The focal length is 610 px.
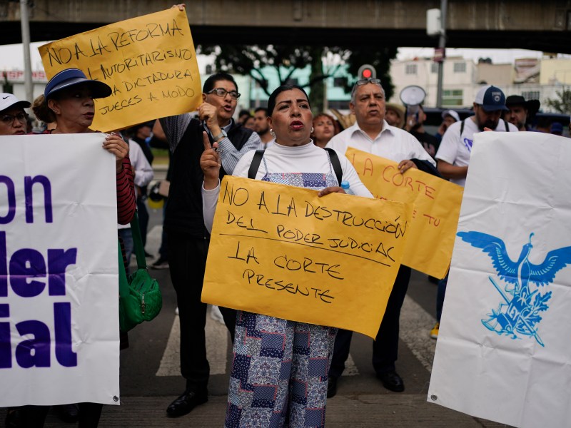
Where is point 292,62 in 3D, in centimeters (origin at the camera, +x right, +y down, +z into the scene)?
(38, -774, 3122)

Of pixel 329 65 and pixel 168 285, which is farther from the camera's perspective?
pixel 329 65

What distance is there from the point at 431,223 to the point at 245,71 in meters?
28.2

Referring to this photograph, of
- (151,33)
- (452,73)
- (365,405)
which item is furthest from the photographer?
(452,73)

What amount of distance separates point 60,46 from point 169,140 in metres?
0.89

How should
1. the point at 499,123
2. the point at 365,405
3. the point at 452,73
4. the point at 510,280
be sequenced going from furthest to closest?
the point at 452,73
the point at 499,123
the point at 365,405
the point at 510,280

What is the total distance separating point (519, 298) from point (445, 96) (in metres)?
72.8

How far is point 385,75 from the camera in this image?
32023 millimetres

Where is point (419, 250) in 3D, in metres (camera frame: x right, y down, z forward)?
(0.92, 0.25, 4.18)

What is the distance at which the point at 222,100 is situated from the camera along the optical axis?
3803mm

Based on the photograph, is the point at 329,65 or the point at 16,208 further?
the point at 329,65

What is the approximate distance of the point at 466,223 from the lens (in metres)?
2.78

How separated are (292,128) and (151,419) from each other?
213cm

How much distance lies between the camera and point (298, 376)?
2818 millimetres

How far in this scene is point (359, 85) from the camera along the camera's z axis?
14.5 ft

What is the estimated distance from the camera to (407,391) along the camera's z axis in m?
4.30

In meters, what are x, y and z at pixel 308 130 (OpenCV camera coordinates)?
(0.11, -0.40, 2.93)

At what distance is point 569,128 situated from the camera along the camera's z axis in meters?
4.63

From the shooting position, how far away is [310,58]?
3095cm

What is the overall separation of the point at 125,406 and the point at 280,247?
1.94 metres

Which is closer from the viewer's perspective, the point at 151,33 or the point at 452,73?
the point at 151,33

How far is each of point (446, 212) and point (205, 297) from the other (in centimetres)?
204

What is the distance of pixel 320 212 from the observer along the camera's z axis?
2.82 metres
